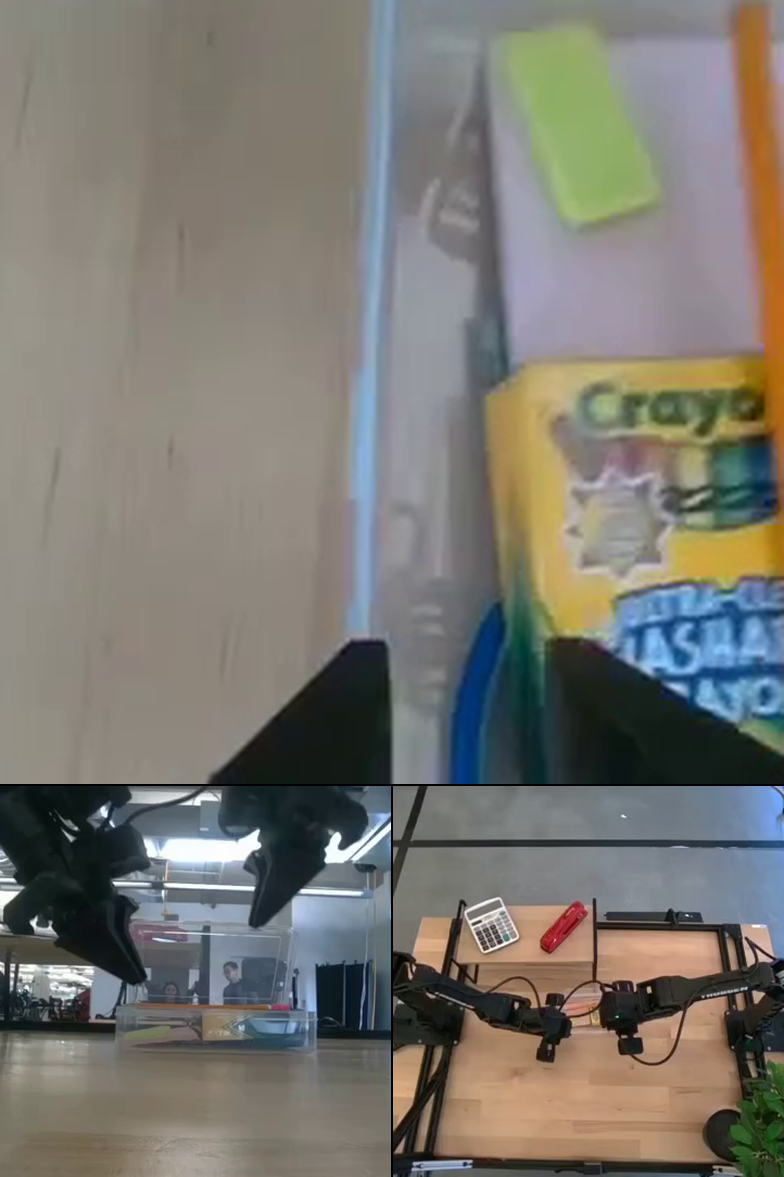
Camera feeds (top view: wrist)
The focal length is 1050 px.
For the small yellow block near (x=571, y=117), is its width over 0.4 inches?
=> Yes.
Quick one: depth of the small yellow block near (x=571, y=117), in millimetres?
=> 233 millimetres.
